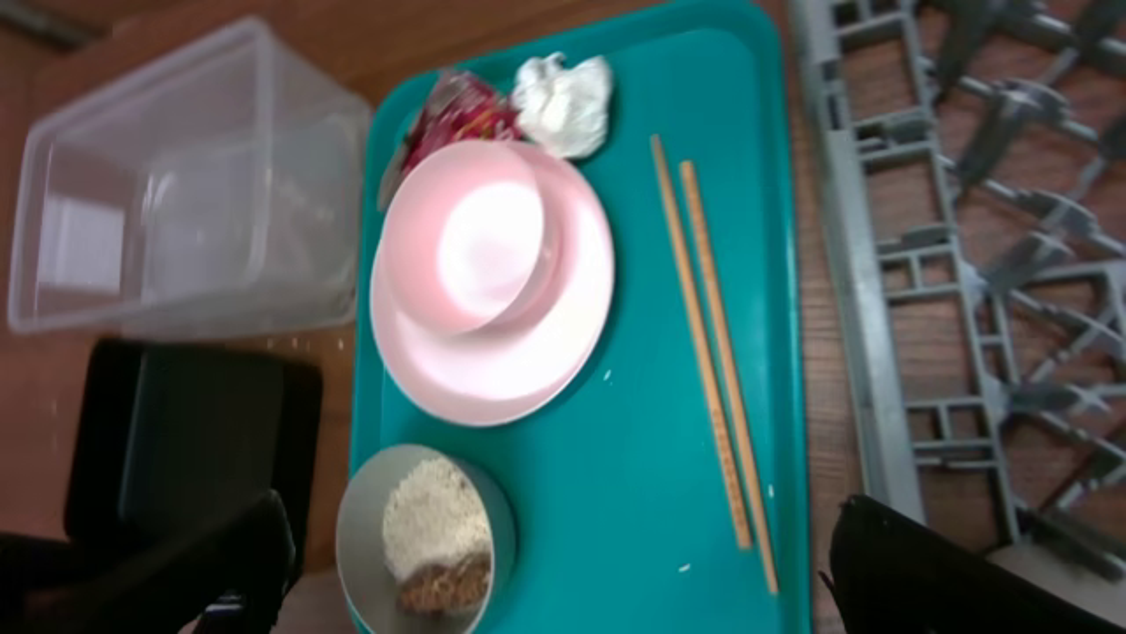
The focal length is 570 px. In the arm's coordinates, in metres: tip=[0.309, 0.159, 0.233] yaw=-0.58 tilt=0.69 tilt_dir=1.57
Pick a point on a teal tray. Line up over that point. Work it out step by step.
Teal tray: at (604, 465)
Spot straight below the gripper: (741, 434)
Error right in the picture: about -0.081 m
Error up in the picture: about -0.022 m
Picture right, in the arm's axes = (cos(yaw), sin(yaw)) = (cos(-0.58), sin(-0.58)) = (0.836, -0.548)
Picture up, in the arm's axes = (-sin(yaw), cos(yaw)) = (0.548, 0.836)
Move = error right * picture right + error up * picture up = -0.081 * (0.836, -0.548) + (-0.022) * (0.548, 0.836) = (-0.080, 0.026) m
Goal = tip + move = (0.309, 0.159) + (-0.080, 0.026) = (0.229, 0.185) m
Length of the move = sqrt((-0.080)^2 + 0.026^2) = 0.084 m
Lined up already (within 0.02 m)? 0.084 >= 0.02, so no
